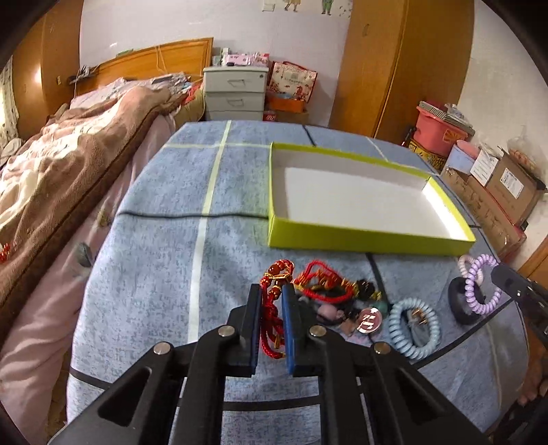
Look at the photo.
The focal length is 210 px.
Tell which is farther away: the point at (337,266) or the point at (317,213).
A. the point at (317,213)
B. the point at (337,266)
A
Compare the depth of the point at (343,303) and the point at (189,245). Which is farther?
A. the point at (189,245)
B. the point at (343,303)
A
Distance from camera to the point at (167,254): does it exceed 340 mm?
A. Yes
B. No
B
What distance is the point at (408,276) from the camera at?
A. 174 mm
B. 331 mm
A
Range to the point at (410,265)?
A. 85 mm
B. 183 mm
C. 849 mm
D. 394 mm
B
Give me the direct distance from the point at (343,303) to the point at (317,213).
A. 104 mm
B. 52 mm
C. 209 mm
A
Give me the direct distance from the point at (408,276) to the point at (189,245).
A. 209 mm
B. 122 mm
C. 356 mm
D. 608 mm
A
